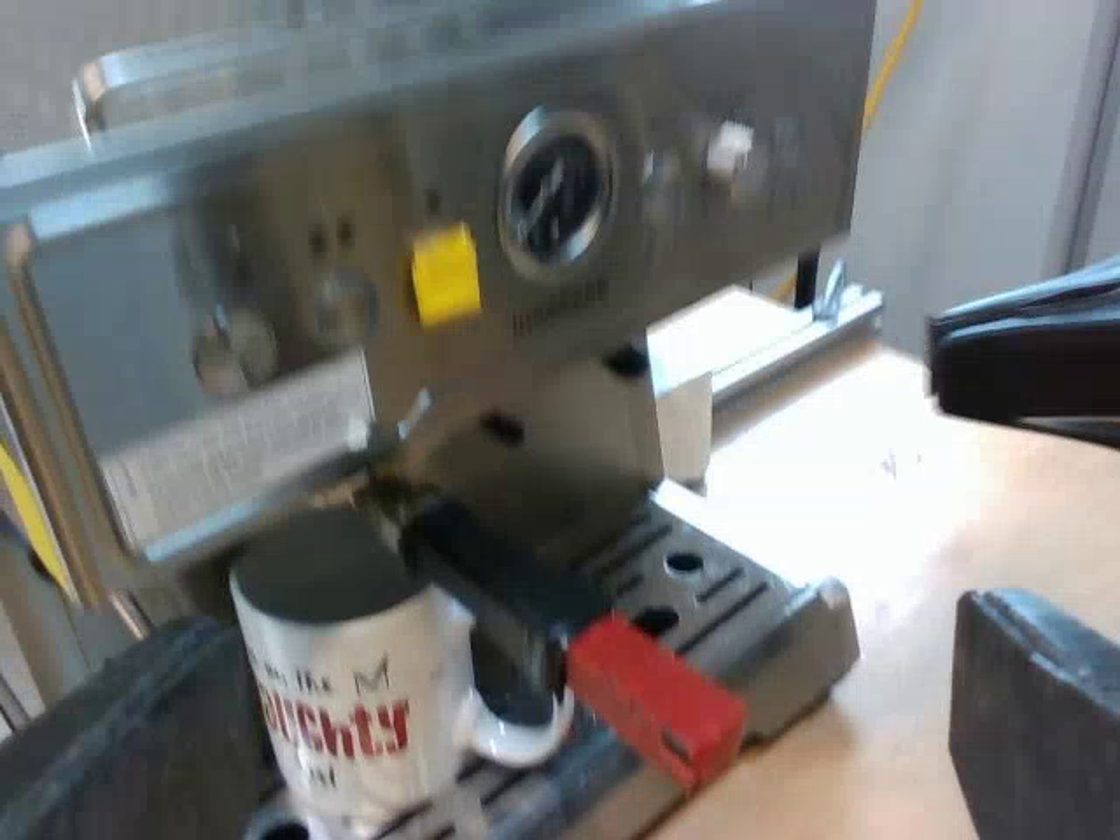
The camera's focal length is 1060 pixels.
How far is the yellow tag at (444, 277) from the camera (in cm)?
28.0
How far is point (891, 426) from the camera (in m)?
0.721
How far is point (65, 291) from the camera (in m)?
0.213
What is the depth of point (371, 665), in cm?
36.0
